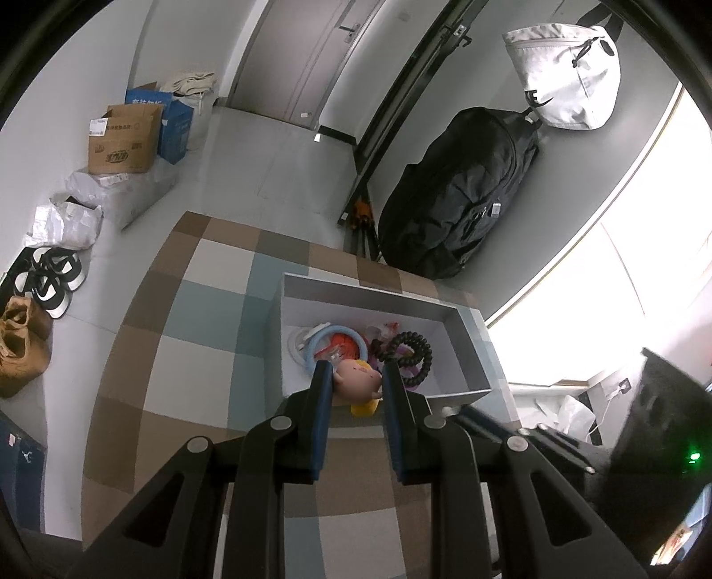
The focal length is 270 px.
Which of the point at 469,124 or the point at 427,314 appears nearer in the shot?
the point at 427,314

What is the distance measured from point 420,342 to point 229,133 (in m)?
1.85

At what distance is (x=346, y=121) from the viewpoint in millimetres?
1997

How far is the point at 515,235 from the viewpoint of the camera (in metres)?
0.48

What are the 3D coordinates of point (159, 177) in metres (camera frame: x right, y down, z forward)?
(-0.724, -0.466, 0.745)

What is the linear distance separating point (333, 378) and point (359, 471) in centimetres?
12.0

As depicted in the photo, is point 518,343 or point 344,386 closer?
point 344,386

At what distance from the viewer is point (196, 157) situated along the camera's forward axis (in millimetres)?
1084

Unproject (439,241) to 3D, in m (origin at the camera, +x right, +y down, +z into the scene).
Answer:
(0.173, -0.128, 0.536)

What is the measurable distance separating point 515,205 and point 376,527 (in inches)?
23.20

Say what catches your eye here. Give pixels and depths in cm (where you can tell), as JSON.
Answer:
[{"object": "light blue ring", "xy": [312, 341]}, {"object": "black beaded bracelet", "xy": [421, 356]}, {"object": "grey open box", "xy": [479, 343]}, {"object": "pink pig-like charm", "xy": [358, 379], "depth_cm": 11.7}, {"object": "white bag", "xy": [565, 76]}, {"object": "checked tabletop", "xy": [200, 339], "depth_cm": 19.4}]

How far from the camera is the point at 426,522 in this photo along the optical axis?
16.9 cm

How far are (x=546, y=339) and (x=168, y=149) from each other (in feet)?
5.08

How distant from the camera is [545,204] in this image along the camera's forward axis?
40.7 centimetres

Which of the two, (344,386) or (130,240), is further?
(130,240)

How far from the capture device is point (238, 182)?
109.9cm

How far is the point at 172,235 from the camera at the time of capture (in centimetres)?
24.0

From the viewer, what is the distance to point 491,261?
53.2cm
